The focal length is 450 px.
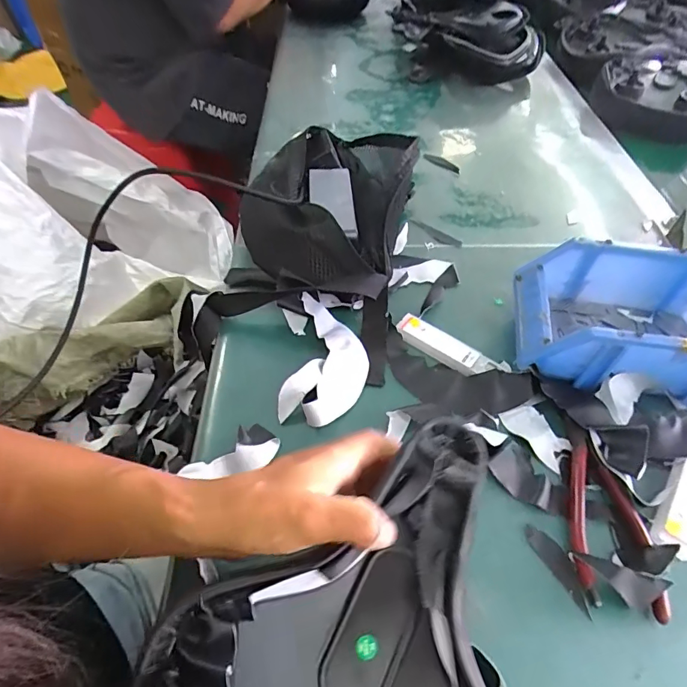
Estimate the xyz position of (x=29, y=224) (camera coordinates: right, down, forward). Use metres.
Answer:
(-0.643, -0.243, 0.915)

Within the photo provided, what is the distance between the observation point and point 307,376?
0.38 metres

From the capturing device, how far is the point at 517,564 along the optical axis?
304 millimetres

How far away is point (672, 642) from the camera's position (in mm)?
280

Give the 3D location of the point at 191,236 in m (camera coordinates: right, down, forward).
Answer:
(-0.390, -0.276, 1.149)

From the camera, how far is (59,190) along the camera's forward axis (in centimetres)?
114.9

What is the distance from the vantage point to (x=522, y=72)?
0.82 metres

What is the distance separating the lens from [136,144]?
1.18 m

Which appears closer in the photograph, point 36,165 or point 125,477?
point 125,477

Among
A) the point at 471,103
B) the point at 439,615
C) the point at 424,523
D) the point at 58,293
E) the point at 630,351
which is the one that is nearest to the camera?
the point at 439,615

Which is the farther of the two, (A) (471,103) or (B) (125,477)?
(A) (471,103)

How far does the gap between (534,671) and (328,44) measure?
122.2 cm

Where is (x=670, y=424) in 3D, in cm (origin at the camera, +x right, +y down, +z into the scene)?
(26.5, 6.6, 36.2)

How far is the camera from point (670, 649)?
278 millimetres

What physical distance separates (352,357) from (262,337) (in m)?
0.09

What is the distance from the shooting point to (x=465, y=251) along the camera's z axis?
51.4 centimetres

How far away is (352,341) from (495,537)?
0.642ft

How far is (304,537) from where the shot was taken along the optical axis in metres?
0.22

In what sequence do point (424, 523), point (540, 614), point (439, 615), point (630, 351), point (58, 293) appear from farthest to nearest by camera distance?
1. point (58, 293)
2. point (630, 351)
3. point (540, 614)
4. point (424, 523)
5. point (439, 615)

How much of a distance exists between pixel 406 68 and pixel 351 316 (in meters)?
0.72

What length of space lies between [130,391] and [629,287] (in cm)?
80.8

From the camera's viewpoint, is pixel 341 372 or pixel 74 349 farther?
pixel 74 349

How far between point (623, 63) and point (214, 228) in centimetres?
88.8
